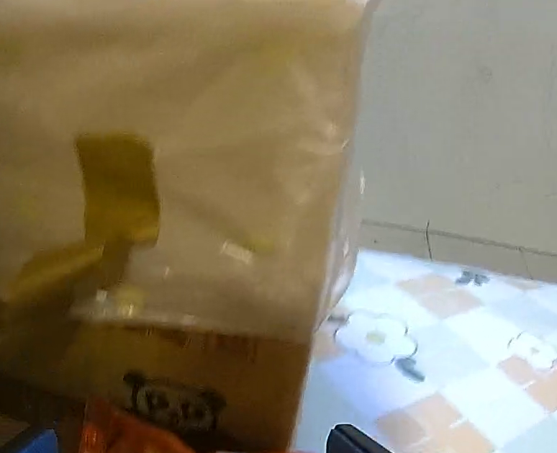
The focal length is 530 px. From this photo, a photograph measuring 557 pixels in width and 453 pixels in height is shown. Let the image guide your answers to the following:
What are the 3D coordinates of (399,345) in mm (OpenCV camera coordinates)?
(82, 76, 346)

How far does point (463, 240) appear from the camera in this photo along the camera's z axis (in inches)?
59.29

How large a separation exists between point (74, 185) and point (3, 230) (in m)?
0.040

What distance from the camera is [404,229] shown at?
1522 millimetres

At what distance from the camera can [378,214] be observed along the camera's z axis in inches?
59.58

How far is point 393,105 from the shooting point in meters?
1.362

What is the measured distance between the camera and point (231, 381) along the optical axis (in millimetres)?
205

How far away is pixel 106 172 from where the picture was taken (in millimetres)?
170

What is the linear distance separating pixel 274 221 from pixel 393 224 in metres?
1.390

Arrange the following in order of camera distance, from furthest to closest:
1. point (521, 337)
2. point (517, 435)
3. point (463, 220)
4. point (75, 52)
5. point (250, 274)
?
point (463, 220), point (521, 337), point (517, 435), point (250, 274), point (75, 52)

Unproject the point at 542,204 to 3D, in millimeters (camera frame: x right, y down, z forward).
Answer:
(756, -83, 1412)

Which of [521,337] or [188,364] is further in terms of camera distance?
[521,337]

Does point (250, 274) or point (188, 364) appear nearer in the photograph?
point (250, 274)

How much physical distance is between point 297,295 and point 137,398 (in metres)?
0.094

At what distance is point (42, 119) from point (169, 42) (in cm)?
5.3

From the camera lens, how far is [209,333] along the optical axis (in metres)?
0.195

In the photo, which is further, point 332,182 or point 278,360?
point 278,360

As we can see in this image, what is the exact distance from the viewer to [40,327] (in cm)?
21.1

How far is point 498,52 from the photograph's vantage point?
124.9 cm

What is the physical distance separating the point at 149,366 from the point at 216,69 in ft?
0.410

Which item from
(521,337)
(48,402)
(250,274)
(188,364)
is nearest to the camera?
(250,274)

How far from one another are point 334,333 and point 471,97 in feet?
3.761

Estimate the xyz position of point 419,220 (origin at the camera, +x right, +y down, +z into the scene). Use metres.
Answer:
(0.403, -0.024, 1.503)
